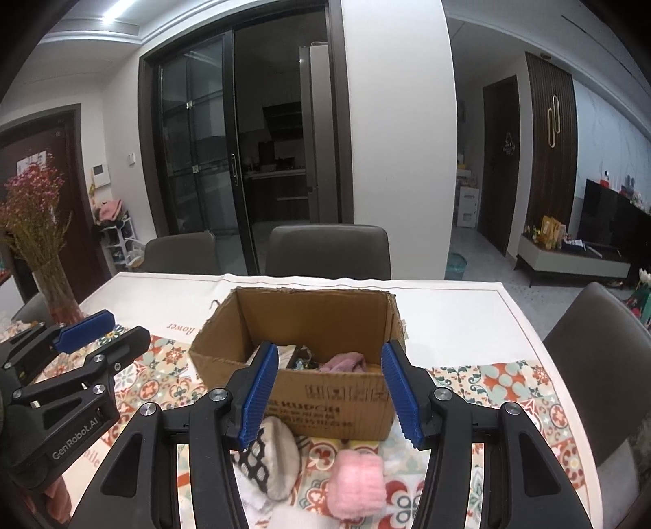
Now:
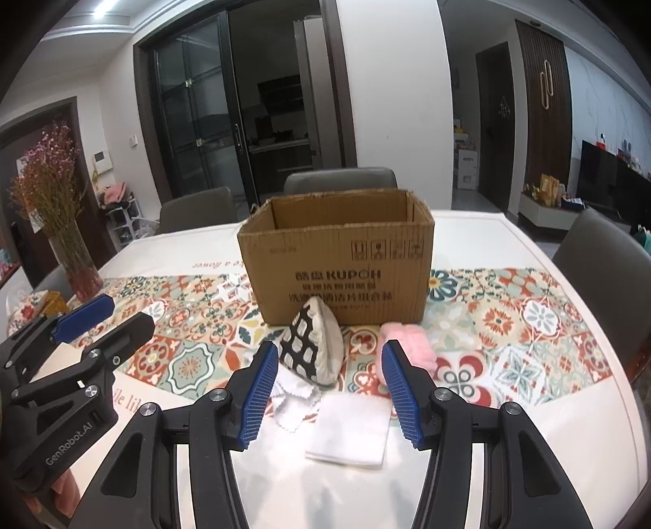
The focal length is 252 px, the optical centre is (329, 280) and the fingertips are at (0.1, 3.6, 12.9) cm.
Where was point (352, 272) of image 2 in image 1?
[308, 405]
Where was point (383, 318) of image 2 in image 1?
[344, 436]
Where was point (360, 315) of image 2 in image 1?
[320, 432]
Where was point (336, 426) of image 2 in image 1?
out of view
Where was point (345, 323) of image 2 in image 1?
[306, 434]
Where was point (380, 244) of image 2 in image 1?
[338, 390]
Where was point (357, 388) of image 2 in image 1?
[308, 503]
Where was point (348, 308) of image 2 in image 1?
[307, 427]
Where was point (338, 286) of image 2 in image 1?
[295, 413]
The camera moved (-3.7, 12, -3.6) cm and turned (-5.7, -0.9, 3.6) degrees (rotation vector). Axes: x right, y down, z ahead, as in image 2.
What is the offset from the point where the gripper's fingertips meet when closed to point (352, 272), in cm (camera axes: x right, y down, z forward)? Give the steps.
In image 1: (308, 405)
Lens distortion: too large to triangulate
Depth ≈ 29.4 cm
Right of the camera = (x − centre x) × depth / focal length = (352 − 329) × 29.4 / 252 = 2.7 cm
Down from the camera = (y − centre y) × depth / focal length = (272 − 280) × 29.4 / 252 = -0.9 cm
From the fingertips = (right, down, depth) − fingertips = (2.7, -0.9, 29.4) − (0.1, 3.6, 12.9) = (2.6, -4.5, 16.5) cm
Between the fingers? no
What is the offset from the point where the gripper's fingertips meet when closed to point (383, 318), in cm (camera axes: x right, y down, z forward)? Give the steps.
In image 1: (344, 436)
Lens distortion: too large to triangulate
Depth ≈ 33.4 cm
Right of the camera ≈ 7.3 cm
Down from the camera ≈ 5.1 cm
From the fingertips = (right, down, depth) − fingertips = (7.3, 5.1, 33.4) − (0.1, 3.6, 12.9) = (7.2, 1.5, 20.5) cm
Between the fingers? no
